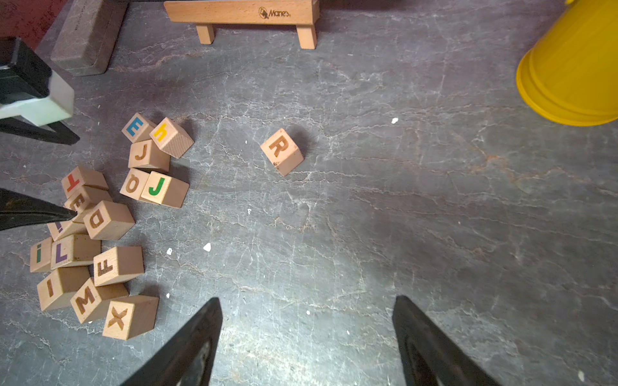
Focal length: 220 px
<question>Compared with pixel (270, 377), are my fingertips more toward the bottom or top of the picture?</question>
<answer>The fingertips are nearer the top of the picture than pixel (270, 377).</answer>
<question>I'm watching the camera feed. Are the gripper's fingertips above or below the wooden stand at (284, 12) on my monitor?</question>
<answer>The gripper's fingertips appear below the wooden stand at (284, 12) in the image.</answer>
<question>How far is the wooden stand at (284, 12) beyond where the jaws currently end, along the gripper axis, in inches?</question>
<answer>8.7 in along the approach axis.</answer>
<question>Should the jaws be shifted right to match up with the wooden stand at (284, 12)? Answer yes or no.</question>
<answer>no</answer>
